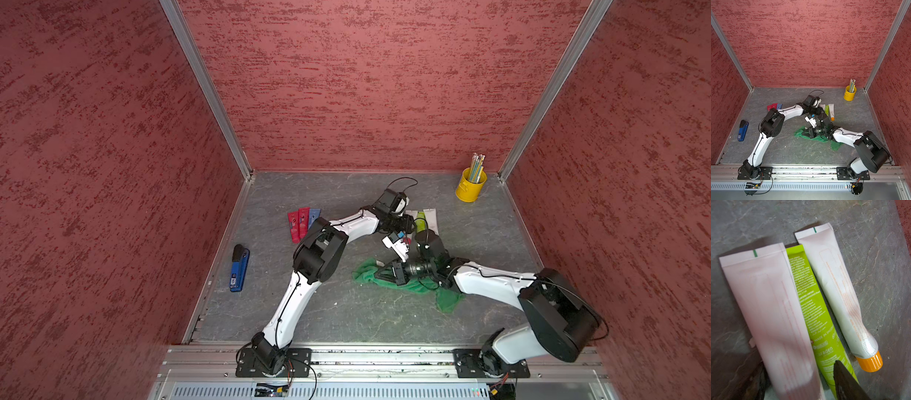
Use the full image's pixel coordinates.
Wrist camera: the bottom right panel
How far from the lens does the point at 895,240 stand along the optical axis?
1.014ft

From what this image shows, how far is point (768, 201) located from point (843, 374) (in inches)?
6.05

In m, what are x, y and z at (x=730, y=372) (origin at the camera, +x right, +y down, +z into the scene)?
(-0.058, 0.048, 0.082)

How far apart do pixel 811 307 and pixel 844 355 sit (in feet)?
0.18

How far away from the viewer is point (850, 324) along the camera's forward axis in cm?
13.5

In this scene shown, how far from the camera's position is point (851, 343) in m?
0.14

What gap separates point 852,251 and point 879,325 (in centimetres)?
12.5

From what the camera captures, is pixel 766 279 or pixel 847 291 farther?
pixel 847 291

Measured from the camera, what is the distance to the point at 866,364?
0.15 meters

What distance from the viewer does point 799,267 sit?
0.12 m

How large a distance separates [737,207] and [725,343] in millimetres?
103

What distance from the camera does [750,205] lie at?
102 millimetres

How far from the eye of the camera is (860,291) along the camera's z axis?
194mm

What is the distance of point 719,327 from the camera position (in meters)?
0.08

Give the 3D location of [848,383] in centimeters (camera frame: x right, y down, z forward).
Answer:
(2.1, 4.6, 7.4)

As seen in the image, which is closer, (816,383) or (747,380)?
(747,380)

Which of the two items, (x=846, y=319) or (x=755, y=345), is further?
(x=846, y=319)
